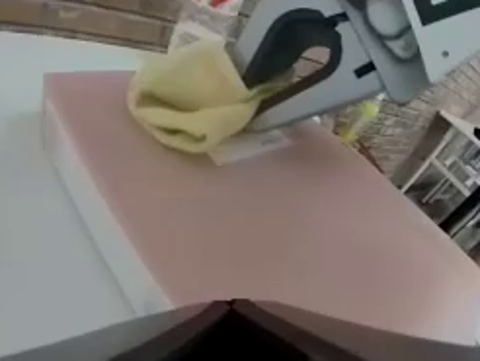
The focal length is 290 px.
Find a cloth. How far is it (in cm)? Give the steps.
Position in the image: (190, 100)
Endpoints: (154, 55), (233, 136)
Size in the image = √((233 - 154)² + (136 - 55)²) = 113 px
Actual size ≈ 7.2 cm
Depth = focal length · actual size / size in the image = 290 · 7.2 / 113 = 18.5 cm
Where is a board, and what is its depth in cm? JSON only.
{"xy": [291, 215], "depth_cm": 17.1}
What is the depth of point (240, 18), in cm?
67.0
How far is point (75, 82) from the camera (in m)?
0.189
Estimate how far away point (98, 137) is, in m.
0.160
